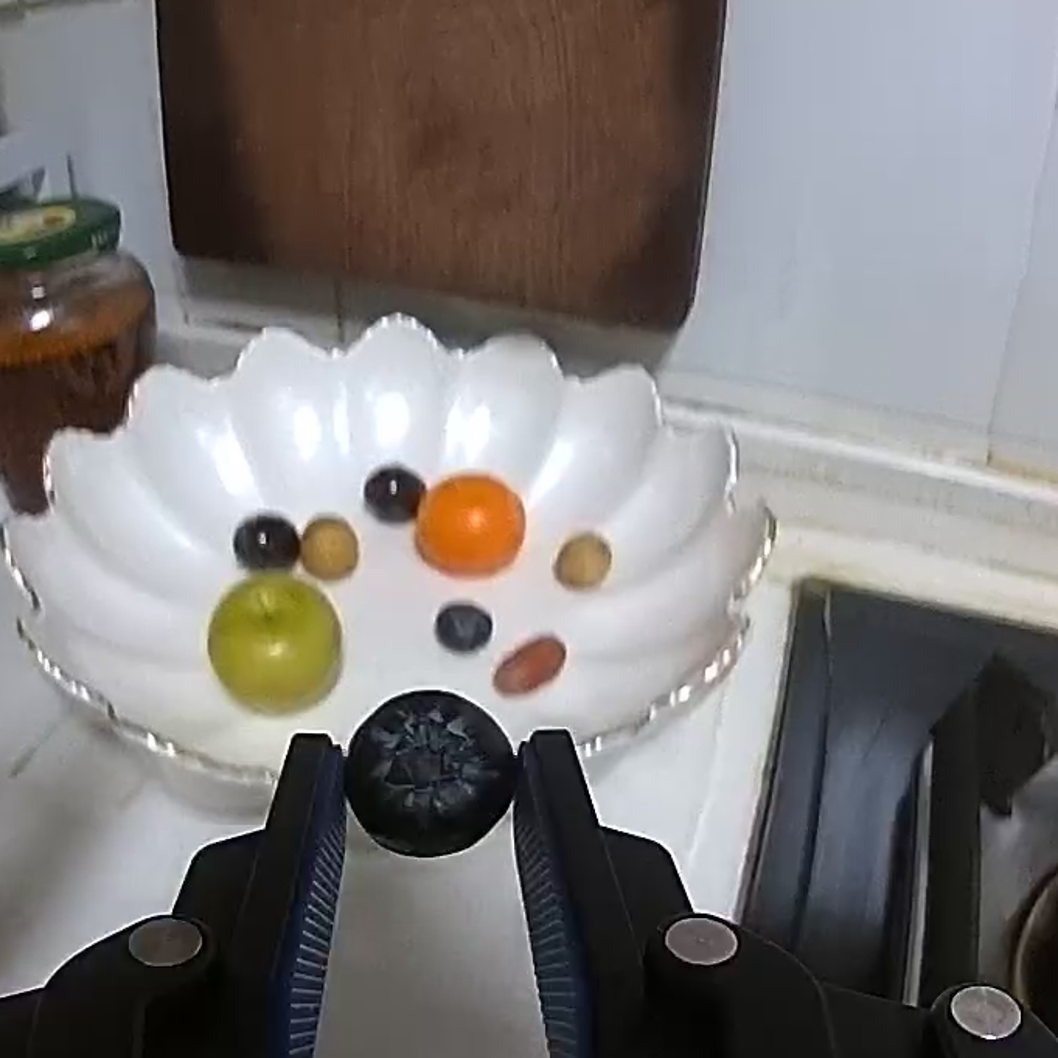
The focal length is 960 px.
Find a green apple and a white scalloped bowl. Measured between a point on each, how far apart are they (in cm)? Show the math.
Green apple: pixel (272, 636), depth ≈ 31.5 cm
White scalloped bowl: pixel (125, 572), depth ≈ 37.7 cm
Difference across the image ≈ 7.4 cm
Depth difference = 37.7 - 31.5 = 6.2 cm
Distance = sqrt(difference across the image^2 + depth difference^2) = sqrt(7.4^2 + 6.2^2) = 9.7 cm
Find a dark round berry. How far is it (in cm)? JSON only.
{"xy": [462, 628], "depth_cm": 35.8}
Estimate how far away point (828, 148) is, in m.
0.36
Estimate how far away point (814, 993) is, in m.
0.07
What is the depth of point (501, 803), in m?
0.12
